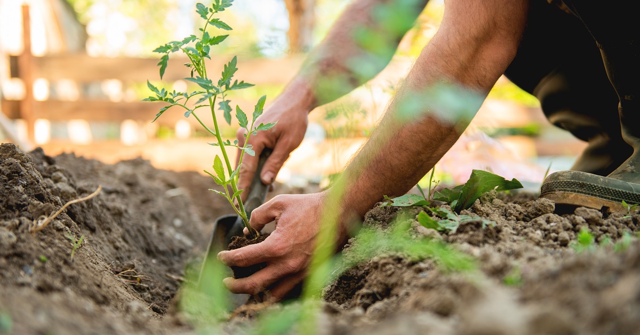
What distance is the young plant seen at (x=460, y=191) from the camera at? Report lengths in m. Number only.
0.755

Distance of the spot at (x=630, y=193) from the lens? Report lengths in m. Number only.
0.769

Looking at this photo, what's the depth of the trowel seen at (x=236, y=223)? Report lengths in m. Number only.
0.894

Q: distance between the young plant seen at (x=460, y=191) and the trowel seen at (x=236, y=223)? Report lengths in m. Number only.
0.317

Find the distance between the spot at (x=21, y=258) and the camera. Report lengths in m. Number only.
0.608

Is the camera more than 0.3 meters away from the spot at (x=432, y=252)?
Yes.

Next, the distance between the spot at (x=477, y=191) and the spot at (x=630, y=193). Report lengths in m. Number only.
0.193

